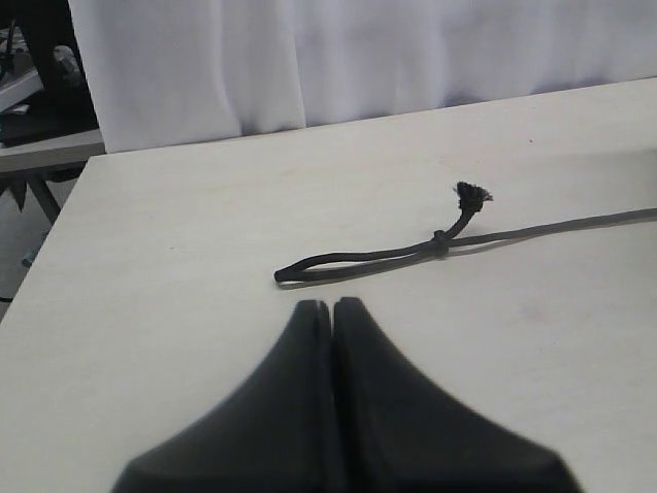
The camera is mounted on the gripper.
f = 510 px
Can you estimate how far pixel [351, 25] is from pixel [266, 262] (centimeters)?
It comes to 33.9 centimeters.
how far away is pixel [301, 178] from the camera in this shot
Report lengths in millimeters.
The camera is 563 millimeters from pixel [301, 178].
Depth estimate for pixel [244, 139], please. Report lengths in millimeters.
About 660 millimeters from the camera.
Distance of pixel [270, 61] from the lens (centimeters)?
Maybe 60.8 centimeters.
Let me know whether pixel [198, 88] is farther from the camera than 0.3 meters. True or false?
true
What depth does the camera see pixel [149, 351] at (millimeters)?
Somewhere near 371 millimeters.
